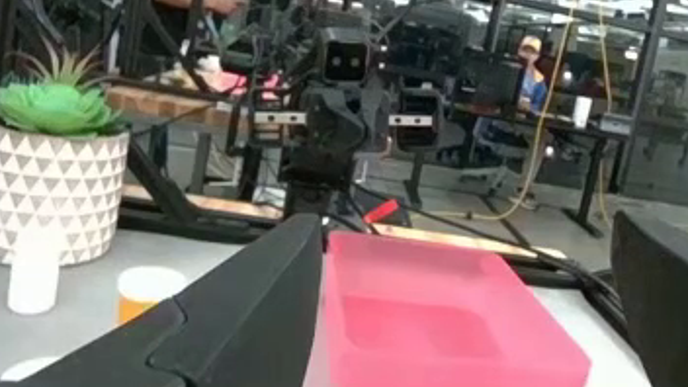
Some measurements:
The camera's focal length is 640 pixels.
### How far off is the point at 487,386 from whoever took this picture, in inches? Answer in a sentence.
Seen from the camera, the point at 487,386 lies at a depth of 17.4 in.

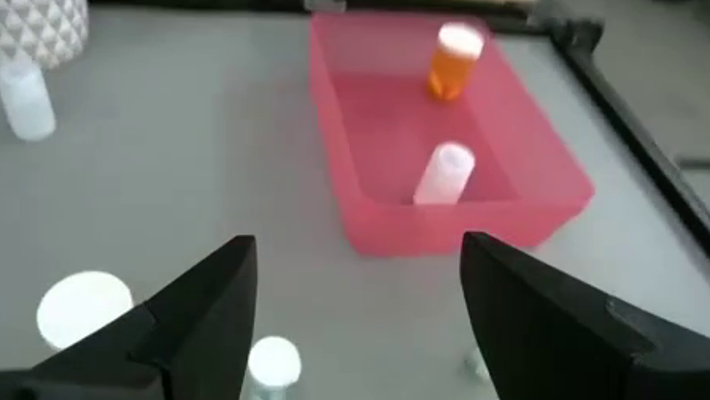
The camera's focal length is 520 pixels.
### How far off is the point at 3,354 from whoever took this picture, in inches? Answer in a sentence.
Seen from the camera, the point at 3,354 lies at a depth of 11.5 in.

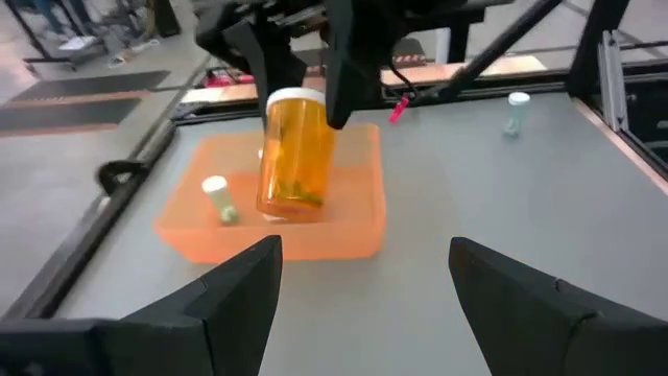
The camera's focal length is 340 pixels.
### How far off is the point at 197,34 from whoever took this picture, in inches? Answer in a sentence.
Seen from the camera, the point at 197,34 lies at a depth of 9.5 in.

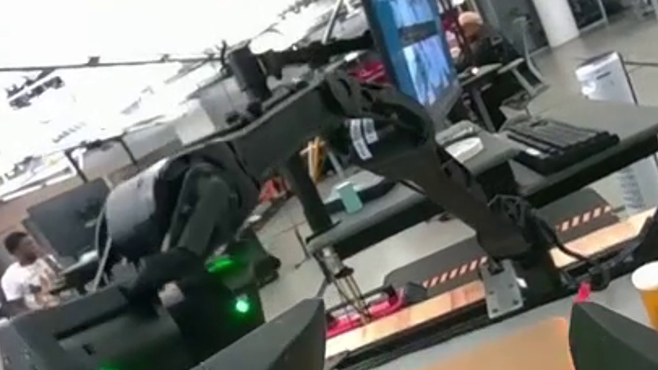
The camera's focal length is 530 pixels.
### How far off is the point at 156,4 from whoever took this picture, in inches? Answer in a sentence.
Seen from the camera, the point at 156,4 lies at a depth of 165.3 in.

